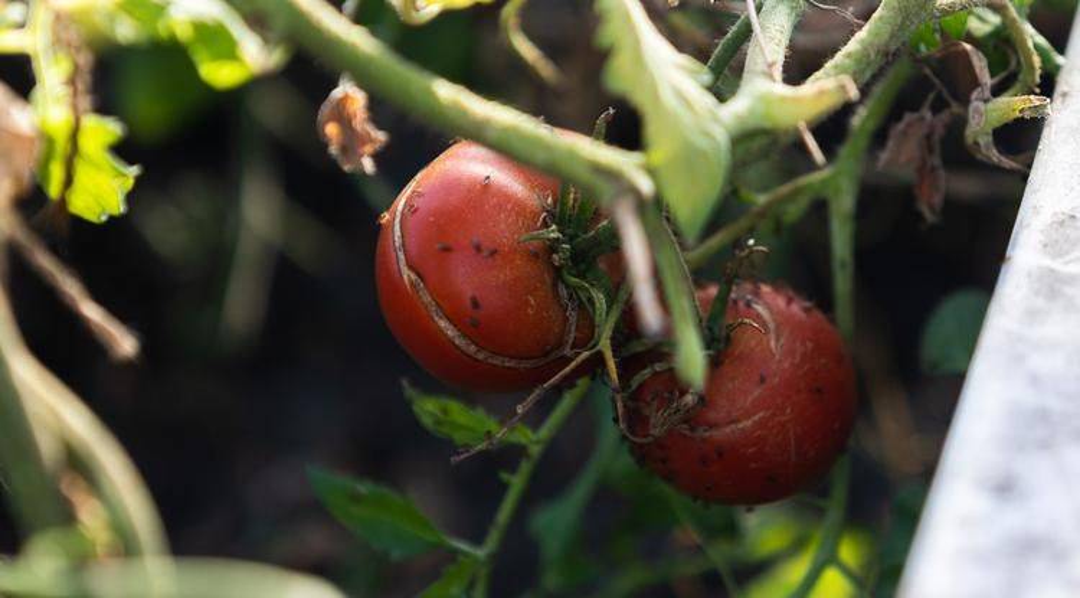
For the log: distance between the thin branch at [758, 215] and the cluster of tomato at [540, 327]? Reply in plain English.
Taking depth into account, the thin branch at [758, 215] and the cluster of tomato at [540, 327] are 0.11 metres apart.
I'm curious how long the ripening tomato at [477, 274] is. Reply in plain English.
Lengthwise, the ripening tomato at [477, 274] comes in at around 0.06 metres.
The cluster of tomato at [540, 327] — real length? Reply in plain English.
From one end to the other, the cluster of tomato at [540, 327] is roughly 0.14 metres.
